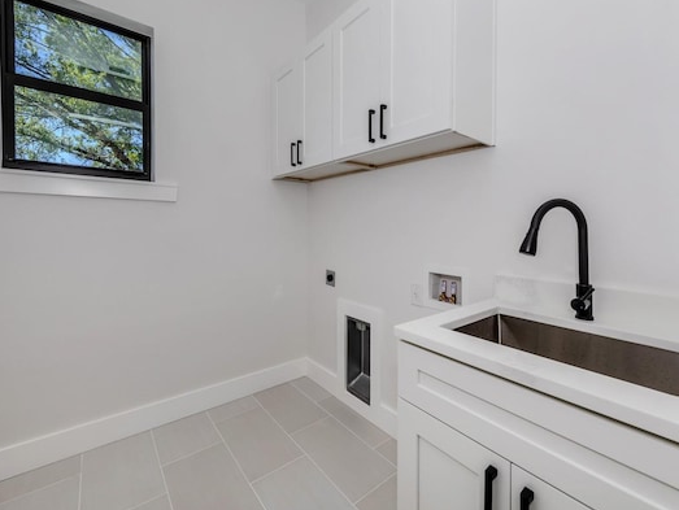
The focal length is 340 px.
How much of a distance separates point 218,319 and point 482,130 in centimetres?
191

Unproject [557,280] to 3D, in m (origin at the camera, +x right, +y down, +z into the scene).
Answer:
(0.80, 0.09, 1.17)

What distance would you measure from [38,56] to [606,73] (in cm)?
246

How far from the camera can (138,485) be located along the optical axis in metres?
1.64

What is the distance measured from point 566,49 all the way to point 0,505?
2.85m

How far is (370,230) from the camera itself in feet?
6.50

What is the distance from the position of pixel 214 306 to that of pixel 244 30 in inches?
72.4

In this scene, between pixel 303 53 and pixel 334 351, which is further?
pixel 334 351

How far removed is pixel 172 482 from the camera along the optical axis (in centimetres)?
164

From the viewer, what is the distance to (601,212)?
3.44 feet

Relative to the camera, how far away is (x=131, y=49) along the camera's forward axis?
1938 mm

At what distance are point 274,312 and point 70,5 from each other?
6.70 feet

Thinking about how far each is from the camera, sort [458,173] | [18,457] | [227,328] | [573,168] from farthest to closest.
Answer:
[227,328]
[18,457]
[458,173]
[573,168]

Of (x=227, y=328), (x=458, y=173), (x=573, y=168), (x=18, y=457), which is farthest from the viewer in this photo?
(x=227, y=328)

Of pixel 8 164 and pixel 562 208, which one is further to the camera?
pixel 8 164

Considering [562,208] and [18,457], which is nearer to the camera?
[562,208]

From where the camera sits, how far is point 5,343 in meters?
1.72

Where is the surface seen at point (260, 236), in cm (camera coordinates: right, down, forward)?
(-53, -14, 239)

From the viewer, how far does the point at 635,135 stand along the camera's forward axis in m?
0.96

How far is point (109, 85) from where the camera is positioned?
6.17 ft

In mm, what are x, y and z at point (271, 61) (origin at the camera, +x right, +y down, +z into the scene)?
(-464, -1369, 2330)

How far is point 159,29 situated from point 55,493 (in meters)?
2.34

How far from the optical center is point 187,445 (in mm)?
1904
